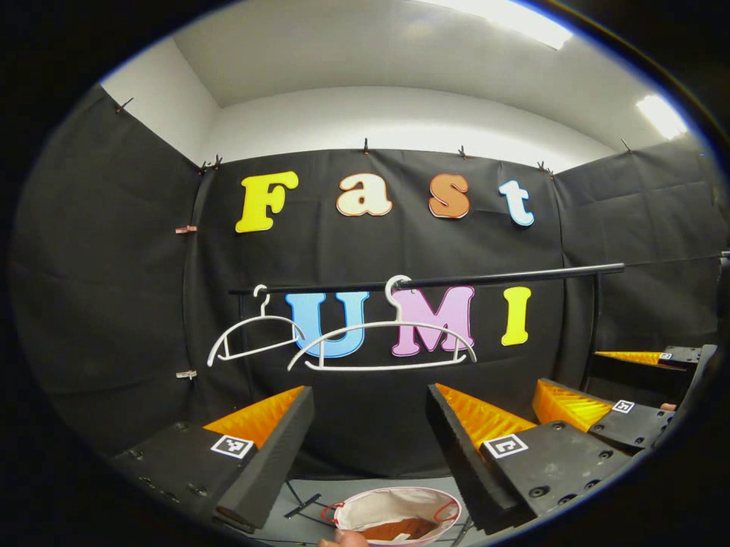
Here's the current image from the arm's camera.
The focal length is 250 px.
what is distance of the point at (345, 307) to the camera About 91.5 cm.
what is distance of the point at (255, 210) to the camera About 97.3 cm.
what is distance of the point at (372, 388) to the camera About 85.9 cm.
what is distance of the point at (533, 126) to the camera About 111.1 cm.
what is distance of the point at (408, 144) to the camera About 111.9 cm.
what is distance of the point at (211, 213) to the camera About 97.8 cm.
